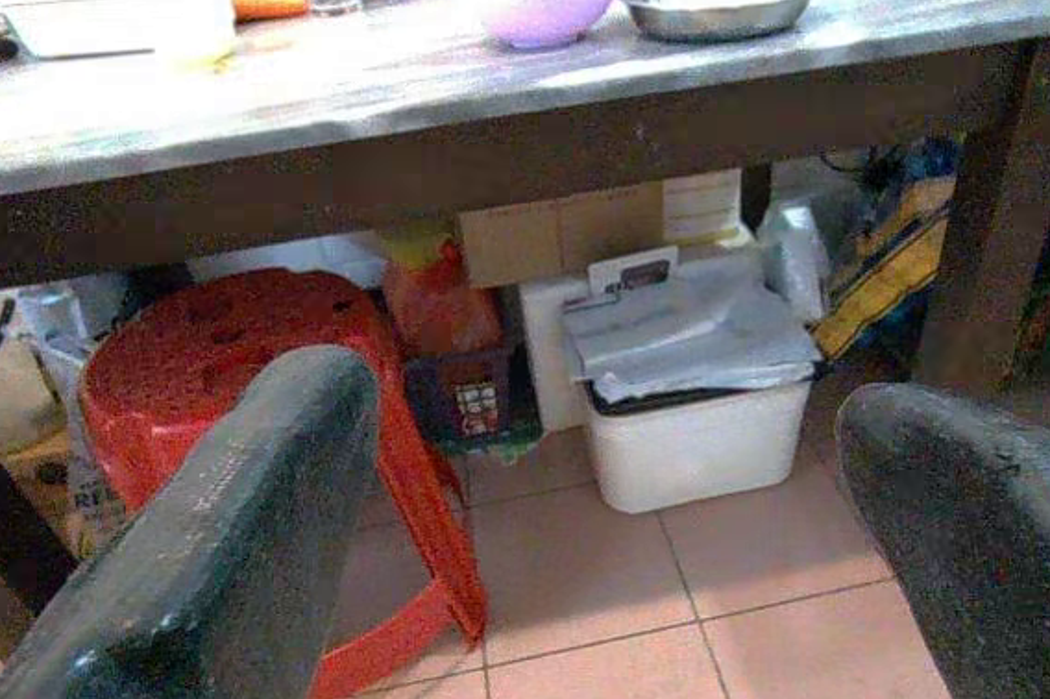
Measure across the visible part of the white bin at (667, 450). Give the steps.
True span: about 30.0 cm
Edges: (593, 457), (797, 440)
Span in pixels = sqrt((797 - 593)^2 + (457 - 440)^2) = 205 px
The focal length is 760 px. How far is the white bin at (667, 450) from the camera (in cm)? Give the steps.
Depth = focal length * true span / span in pixels = 760 * 30.0 / 205 = 111.2 cm
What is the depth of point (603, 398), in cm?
97.6
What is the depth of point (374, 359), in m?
0.759
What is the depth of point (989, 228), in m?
0.696
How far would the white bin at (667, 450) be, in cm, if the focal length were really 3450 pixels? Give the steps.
Depth = focal length * true span / span in pixels = 3450 * 30.0 / 205 = 504.9 cm
